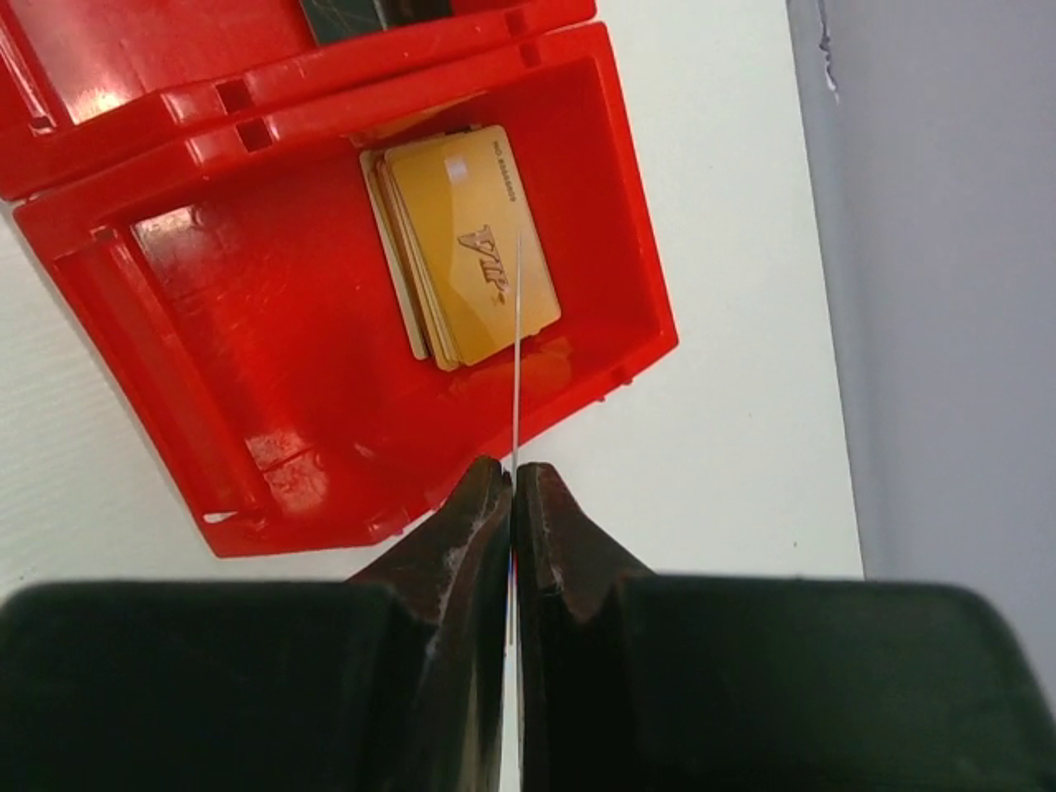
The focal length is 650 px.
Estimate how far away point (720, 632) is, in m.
0.031
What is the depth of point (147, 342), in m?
0.183
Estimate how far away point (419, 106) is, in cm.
18.1
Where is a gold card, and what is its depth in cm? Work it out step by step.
Position in the image: (459, 188)
Edges: (441, 138), (504, 347)
Apparent size = √((504 − 441)² + (347 − 138)²) = 218 px
Physical size ≈ 8.6 cm
Depth = focal length × physical size ÷ apparent size = 650 × 8.6 ÷ 218 = 25.6 cm
